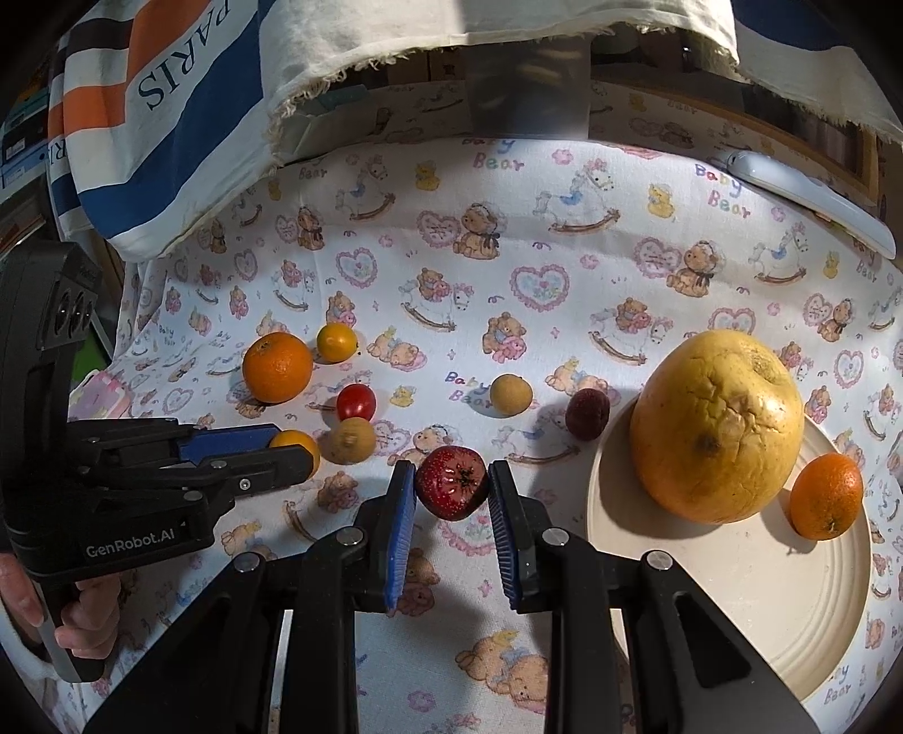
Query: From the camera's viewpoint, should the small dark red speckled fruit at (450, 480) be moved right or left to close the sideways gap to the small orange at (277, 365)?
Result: left
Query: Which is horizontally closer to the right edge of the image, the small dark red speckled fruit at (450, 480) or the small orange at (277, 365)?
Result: the small dark red speckled fruit
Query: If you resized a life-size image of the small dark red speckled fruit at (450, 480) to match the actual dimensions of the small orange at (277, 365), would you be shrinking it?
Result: no
